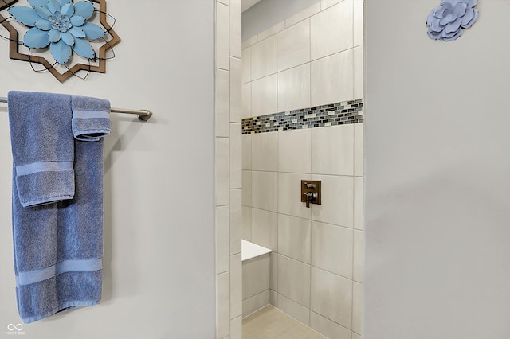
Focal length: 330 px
farther from lens, the blue towel @ (61, 239) or the white wall tile @ (222, 171):
The white wall tile.
the spot at pixel (488, 231) depth (from camera):
66.8 cm.
the spot at pixel (205, 39) z distance from camera:
139.9 cm.
camera depth of the spot at pixel (102, 119):
107.5 cm.
distance camera to the spot at pixel (166, 162):
131.2 cm.
distance the blue towel @ (61, 239) to the white wall tile @ (222, 171):
64.8 cm.
straight-line distance the spot at pixel (102, 119) to the spot at pixel (488, 231):
108.0 cm.
